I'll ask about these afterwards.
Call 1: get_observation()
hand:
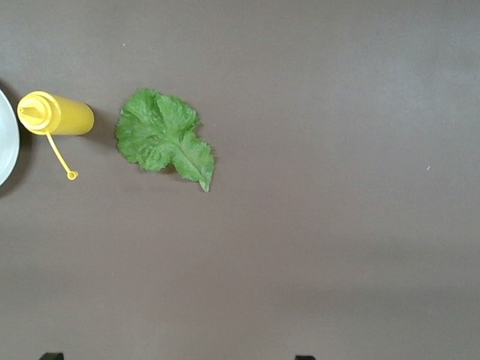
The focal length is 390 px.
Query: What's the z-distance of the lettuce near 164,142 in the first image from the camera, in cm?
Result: 56.6
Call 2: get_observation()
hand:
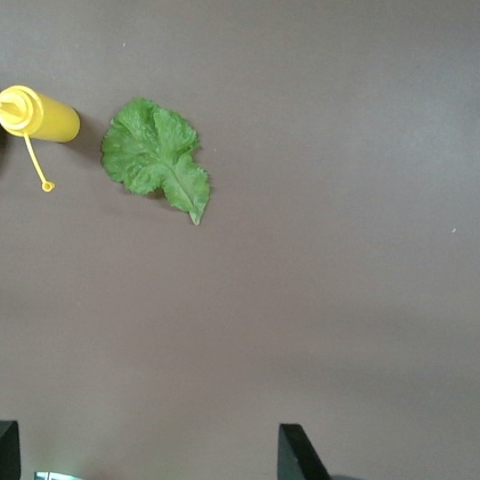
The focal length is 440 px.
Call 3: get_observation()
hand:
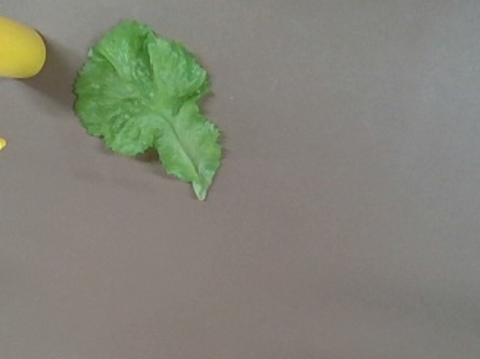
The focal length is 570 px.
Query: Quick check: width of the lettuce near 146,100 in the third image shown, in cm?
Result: 14.3
